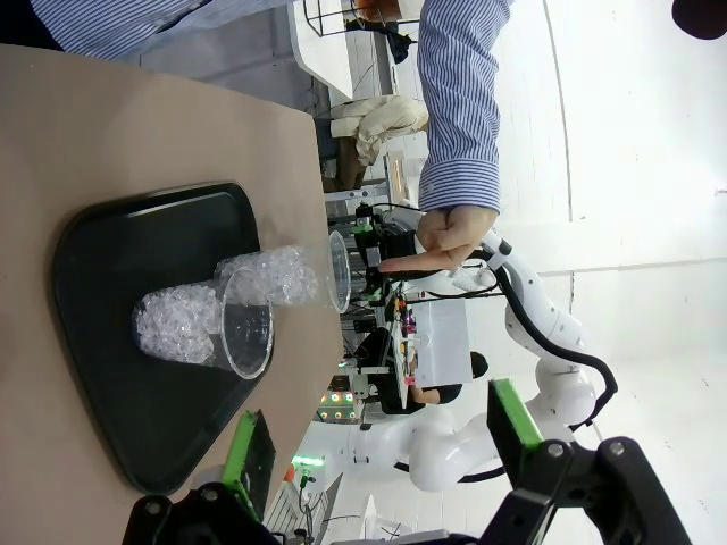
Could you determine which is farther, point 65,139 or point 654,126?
point 654,126

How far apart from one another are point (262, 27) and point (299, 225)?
7.690 feet

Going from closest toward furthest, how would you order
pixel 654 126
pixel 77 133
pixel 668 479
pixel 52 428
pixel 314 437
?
1. pixel 52 428
2. pixel 77 133
3. pixel 314 437
4. pixel 668 479
5. pixel 654 126

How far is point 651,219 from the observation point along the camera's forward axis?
334.1cm

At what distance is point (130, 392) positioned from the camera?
12.23 inches

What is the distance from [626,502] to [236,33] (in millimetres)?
2606

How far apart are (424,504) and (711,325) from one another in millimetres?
3733

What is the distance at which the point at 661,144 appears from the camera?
309.0 cm

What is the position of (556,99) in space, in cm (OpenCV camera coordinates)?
(167.2, -180.4, 320.9)

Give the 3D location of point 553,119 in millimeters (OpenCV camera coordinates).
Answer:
(1652, -1617, 3279)

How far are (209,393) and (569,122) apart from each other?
3.853 m

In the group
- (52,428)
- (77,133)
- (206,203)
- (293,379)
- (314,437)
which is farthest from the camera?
(314,437)

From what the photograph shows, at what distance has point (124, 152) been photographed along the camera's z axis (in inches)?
11.89

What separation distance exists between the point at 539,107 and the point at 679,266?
2.174m

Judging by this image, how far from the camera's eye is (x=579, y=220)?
3.515 meters

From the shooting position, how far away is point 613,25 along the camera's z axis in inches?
111.30

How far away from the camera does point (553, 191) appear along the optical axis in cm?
348.5

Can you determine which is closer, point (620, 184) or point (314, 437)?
point (314, 437)

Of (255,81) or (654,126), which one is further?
(654,126)

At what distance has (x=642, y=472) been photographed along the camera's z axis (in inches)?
3.19

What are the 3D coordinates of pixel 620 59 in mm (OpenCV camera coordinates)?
(2347, -2246, 2929)

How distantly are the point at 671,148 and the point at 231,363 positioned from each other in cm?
436.6

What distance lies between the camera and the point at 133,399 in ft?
1.029
